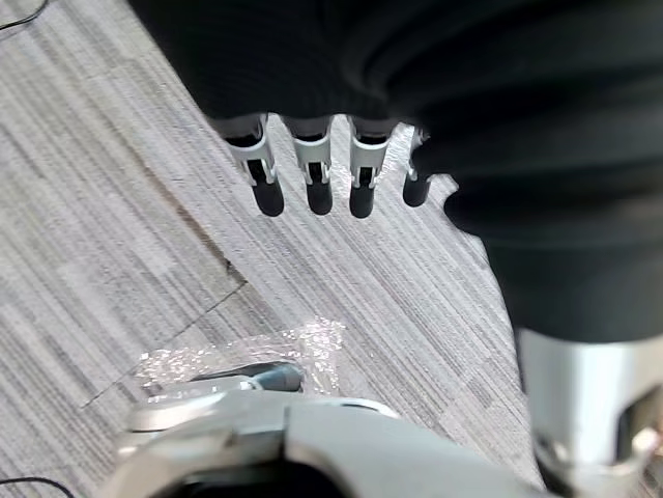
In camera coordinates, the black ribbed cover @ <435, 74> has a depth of 50 millimetres.
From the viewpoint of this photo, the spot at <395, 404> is 515 millimetres away.
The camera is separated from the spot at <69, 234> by 455 millimetres.
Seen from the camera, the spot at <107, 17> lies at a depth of 519 millimetres.
